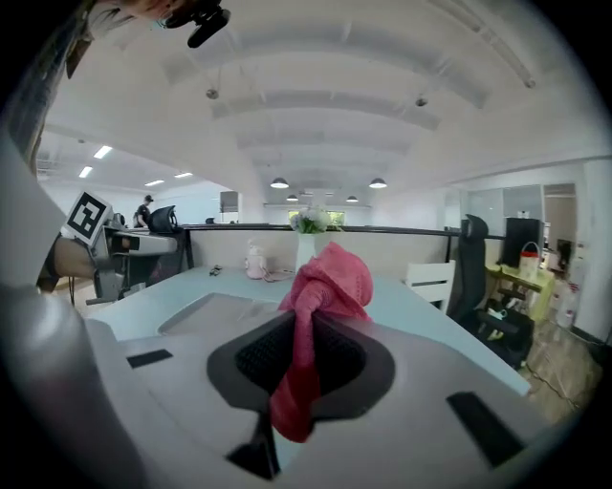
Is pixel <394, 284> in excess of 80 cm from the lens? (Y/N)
N
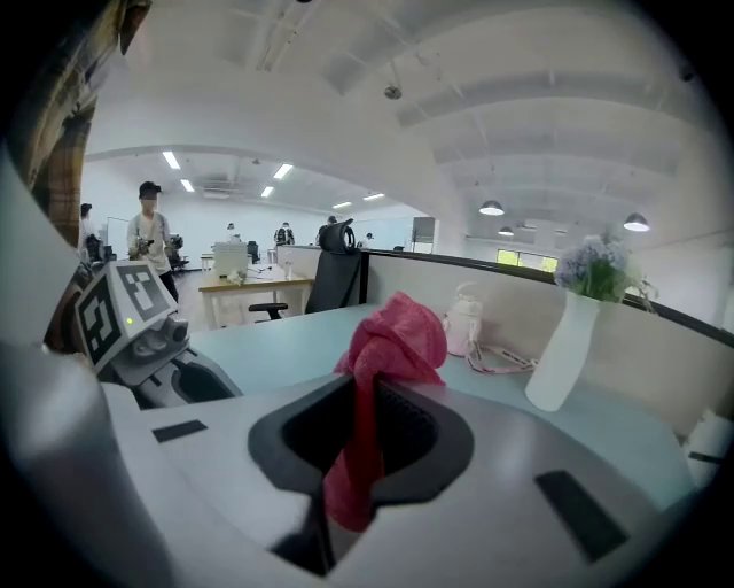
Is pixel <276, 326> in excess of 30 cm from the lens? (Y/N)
Y
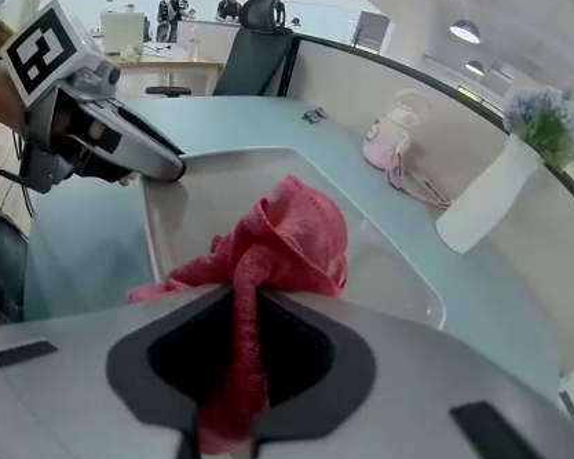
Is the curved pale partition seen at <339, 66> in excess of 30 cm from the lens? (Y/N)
Y
